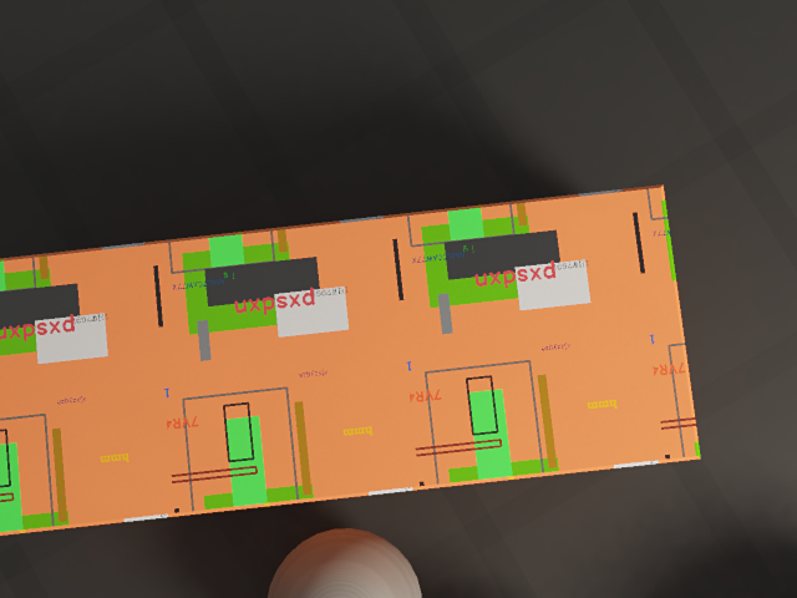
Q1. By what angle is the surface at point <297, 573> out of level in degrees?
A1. About 51°

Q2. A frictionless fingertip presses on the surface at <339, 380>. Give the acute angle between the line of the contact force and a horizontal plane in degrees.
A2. About 90°

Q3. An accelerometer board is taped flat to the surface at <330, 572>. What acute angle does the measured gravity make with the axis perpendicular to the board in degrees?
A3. About 37°

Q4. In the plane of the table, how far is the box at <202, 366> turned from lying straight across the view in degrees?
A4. About 6°

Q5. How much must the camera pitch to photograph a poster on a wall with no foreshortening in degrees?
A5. About 84°

